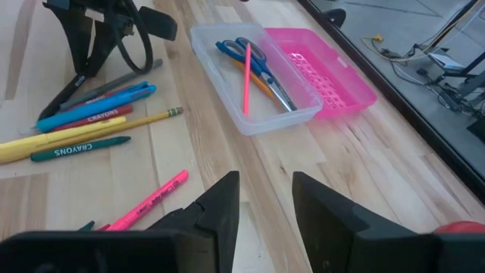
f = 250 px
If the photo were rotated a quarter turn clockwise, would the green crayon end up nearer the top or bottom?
top

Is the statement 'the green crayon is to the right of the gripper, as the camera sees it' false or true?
false

